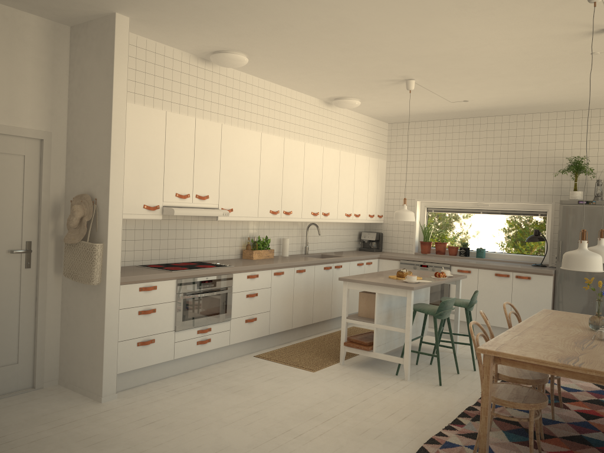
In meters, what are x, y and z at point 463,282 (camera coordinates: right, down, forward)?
(2.08, 0.77, 6.76)

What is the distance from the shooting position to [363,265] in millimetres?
7142

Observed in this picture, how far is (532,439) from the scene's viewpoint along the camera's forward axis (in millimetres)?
3093

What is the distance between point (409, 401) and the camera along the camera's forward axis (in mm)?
4215

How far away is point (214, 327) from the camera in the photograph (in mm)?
4896

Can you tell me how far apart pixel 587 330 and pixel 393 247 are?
4.37m

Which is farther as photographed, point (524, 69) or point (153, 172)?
point (524, 69)

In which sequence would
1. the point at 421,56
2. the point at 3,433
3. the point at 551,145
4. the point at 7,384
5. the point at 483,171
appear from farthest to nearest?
the point at 483,171 > the point at 551,145 > the point at 421,56 > the point at 7,384 > the point at 3,433

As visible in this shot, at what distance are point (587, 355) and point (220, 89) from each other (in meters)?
3.85

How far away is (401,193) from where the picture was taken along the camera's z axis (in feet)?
25.9

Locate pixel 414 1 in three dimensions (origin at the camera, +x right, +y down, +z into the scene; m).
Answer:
(0.73, -1.45, 3.42)

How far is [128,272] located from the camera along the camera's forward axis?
14.1ft

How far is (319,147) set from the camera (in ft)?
21.5

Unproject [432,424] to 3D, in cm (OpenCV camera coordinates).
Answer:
(94, 146, 377)

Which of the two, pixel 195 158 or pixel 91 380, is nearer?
pixel 91 380

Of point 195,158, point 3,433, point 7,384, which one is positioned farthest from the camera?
point 195,158

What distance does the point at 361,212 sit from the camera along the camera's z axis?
24.5 ft

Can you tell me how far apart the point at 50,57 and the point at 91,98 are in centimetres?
49

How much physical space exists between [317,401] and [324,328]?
2390 mm

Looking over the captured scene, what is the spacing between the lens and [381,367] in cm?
514

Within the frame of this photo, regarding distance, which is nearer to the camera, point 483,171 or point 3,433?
point 3,433

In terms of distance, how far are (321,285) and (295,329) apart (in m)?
0.63

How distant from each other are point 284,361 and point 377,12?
3.29 meters
